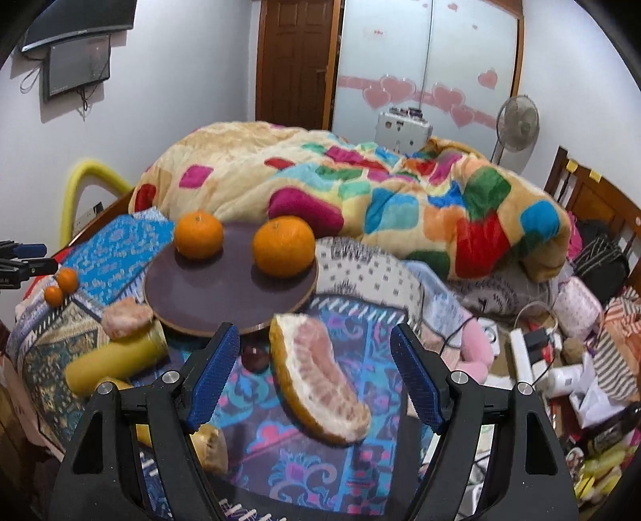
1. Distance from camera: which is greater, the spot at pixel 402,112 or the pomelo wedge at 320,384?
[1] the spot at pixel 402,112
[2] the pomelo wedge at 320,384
[1]
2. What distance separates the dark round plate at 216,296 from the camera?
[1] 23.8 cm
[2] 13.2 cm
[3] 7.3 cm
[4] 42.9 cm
[1]
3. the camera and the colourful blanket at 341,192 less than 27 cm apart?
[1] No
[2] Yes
[1]
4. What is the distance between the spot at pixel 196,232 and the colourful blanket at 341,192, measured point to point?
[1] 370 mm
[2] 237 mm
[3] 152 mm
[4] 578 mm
[1]
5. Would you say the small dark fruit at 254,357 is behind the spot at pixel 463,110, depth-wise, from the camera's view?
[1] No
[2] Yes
[1]
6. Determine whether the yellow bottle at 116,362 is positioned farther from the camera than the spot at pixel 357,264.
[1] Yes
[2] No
[2]
